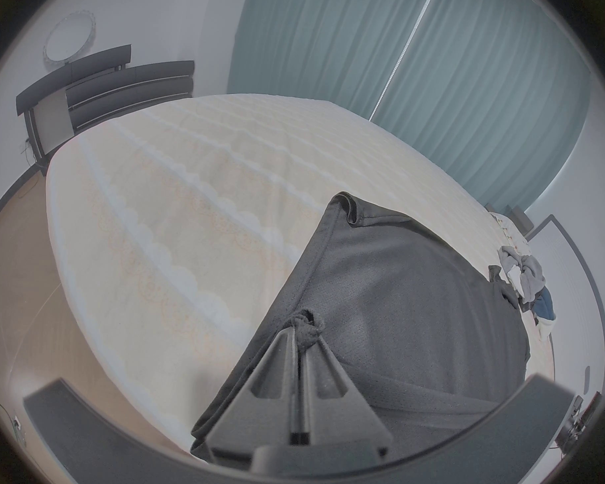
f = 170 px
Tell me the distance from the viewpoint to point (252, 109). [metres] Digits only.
0.384
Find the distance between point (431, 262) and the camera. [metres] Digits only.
0.195
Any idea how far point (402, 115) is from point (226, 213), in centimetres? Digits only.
157.6
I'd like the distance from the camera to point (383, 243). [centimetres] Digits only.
18.4
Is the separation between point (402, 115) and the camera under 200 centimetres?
yes
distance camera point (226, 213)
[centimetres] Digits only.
14.9
